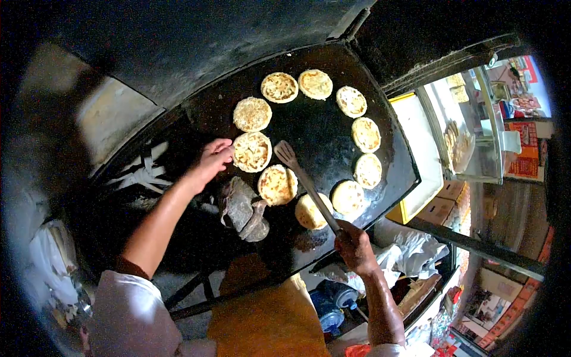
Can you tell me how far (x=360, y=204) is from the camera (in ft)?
1.638

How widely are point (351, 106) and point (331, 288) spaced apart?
123.3 cm

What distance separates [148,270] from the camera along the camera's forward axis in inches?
9.43

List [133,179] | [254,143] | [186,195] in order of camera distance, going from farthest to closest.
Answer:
[133,179], [254,143], [186,195]

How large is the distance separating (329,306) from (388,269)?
0.544 metres

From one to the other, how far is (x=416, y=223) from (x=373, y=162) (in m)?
1.001

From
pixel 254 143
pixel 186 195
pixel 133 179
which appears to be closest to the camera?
pixel 186 195

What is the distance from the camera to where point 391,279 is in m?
1.021

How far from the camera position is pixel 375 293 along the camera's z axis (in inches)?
11.55

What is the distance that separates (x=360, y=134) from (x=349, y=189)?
0.165m

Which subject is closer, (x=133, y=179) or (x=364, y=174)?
(x=364, y=174)

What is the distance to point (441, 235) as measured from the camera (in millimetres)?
834

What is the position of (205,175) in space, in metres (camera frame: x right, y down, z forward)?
(-0.156, -0.012, 0.353)

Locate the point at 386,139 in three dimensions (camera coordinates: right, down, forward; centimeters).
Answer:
(34.5, -13.6, 51.4)

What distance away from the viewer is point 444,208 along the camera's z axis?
1.035 meters

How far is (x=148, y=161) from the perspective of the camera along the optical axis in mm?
578

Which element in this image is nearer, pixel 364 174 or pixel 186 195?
pixel 186 195

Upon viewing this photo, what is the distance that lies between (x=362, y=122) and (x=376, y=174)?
6.41 inches

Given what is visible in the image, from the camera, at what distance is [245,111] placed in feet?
1.499

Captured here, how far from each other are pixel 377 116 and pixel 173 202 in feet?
2.013

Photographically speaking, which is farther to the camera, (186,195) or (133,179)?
(133,179)

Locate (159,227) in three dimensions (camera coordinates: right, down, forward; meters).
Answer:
(-0.216, 0.082, 0.267)

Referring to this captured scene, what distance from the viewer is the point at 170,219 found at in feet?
0.971
